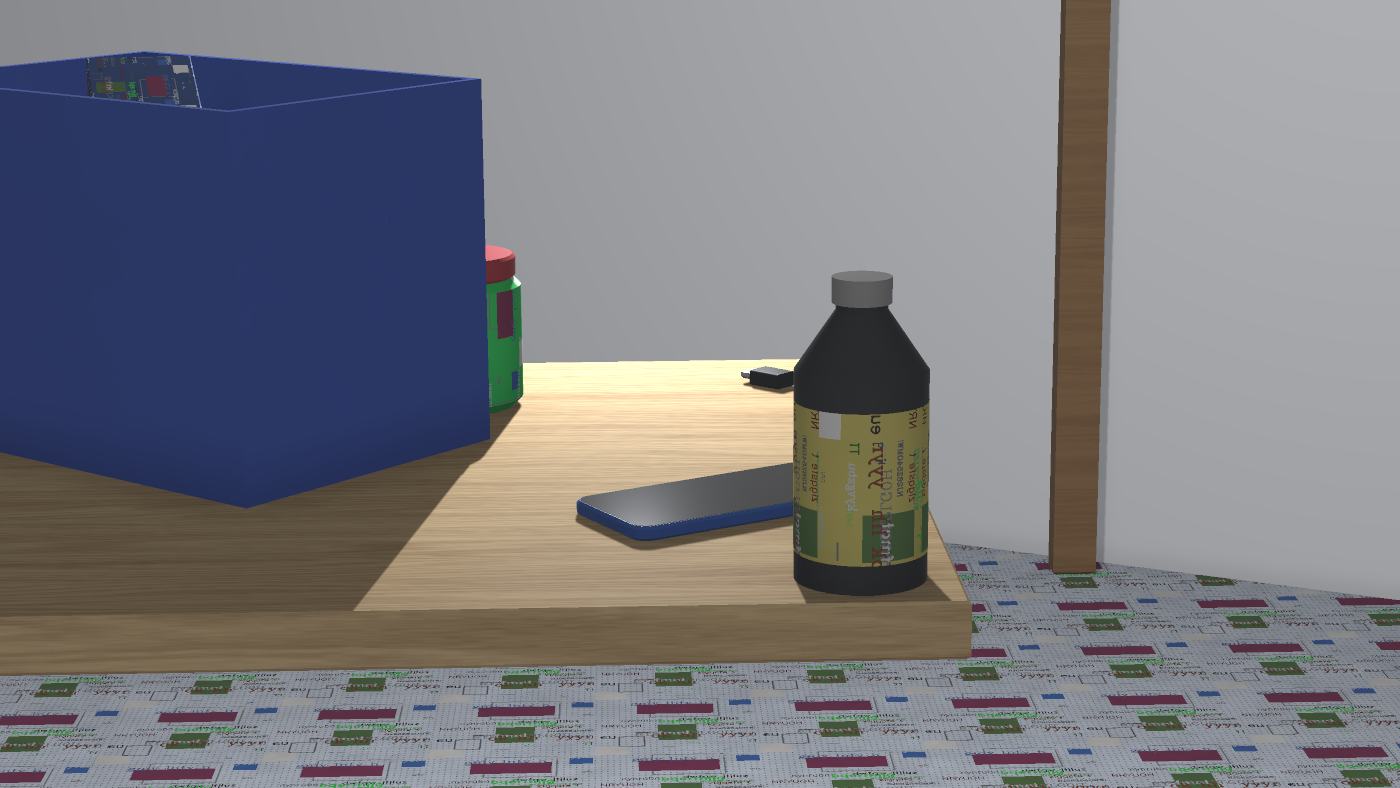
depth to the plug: 6 ft.
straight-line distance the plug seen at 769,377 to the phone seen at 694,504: 1 ft.
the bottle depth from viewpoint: 4 ft.
